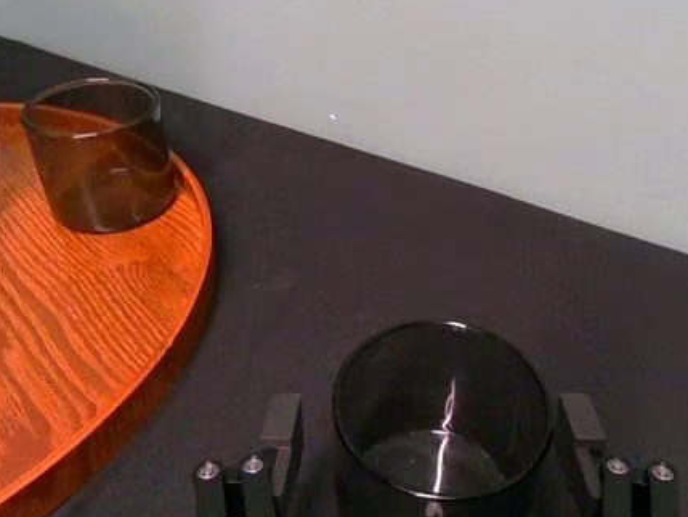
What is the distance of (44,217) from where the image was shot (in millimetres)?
357

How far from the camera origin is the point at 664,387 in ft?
0.85

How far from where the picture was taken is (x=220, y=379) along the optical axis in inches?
10.60

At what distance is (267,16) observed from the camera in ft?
1.36

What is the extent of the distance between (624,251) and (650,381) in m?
0.09

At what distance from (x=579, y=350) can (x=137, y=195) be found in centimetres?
23.3

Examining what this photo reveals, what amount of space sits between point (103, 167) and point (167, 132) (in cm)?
12.8

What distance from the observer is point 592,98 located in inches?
12.73

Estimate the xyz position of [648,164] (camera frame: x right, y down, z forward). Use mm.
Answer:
(165, -51, 324)

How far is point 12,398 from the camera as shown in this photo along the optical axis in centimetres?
26.0

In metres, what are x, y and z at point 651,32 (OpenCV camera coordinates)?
(0.151, -0.111, 0.290)

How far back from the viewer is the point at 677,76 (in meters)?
0.29

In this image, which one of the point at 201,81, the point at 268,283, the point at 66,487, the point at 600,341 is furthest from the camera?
the point at 201,81

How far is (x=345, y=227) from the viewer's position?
0.35m

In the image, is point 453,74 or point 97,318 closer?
point 97,318

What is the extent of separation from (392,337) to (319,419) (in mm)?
61

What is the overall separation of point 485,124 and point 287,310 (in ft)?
0.54

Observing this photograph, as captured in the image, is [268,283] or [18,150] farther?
[18,150]

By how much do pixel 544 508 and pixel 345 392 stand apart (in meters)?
0.09

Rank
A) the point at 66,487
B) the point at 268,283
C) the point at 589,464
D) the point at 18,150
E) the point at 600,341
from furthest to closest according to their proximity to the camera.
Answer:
the point at 18,150
the point at 268,283
the point at 600,341
the point at 66,487
the point at 589,464

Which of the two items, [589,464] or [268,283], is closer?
[589,464]

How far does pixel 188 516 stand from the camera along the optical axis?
223 millimetres

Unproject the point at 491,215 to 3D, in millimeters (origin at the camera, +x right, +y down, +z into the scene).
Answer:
(85, -25, 357)
